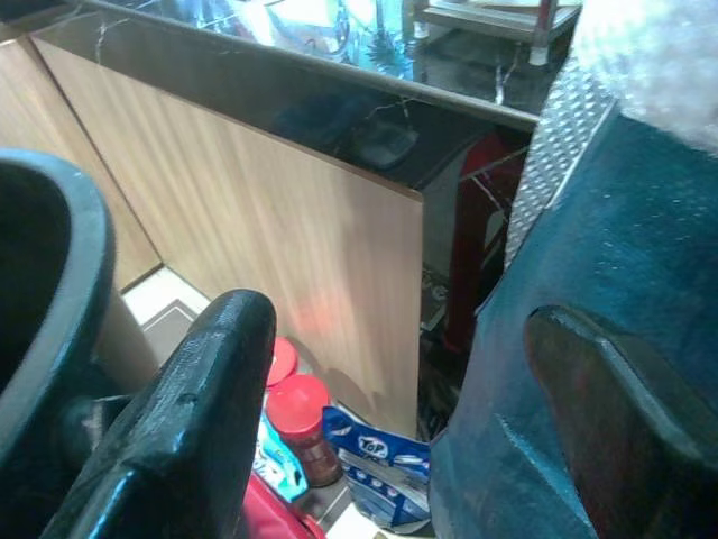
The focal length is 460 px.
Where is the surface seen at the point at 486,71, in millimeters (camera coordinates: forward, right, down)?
(332, 89, -138)

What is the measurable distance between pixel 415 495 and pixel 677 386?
78.8 centimetres

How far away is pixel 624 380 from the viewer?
69mm

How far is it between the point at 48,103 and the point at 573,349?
117.3 centimetres

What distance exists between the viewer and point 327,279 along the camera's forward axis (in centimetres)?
66.3

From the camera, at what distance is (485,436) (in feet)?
1.118

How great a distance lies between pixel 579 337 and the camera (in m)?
0.082

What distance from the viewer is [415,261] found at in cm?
47.9

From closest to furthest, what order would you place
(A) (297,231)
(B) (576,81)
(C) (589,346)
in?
(C) (589,346)
(B) (576,81)
(A) (297,231)

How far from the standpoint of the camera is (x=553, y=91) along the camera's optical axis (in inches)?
8.72

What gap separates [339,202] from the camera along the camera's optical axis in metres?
0.513

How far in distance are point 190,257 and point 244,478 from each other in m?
1.122

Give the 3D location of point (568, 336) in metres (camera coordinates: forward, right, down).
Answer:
(0.086, 0.039, 0.014)

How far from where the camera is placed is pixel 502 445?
31.4 cm

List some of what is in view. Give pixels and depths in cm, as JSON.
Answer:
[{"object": "blue packet", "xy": [377, 455], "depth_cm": 73.2}, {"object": "wood cabinet", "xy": [258, 213], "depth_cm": 68.6}]

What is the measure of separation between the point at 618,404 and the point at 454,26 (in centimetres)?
36.8

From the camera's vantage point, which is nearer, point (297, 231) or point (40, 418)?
point (40, 418)

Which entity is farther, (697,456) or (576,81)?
(576,81)
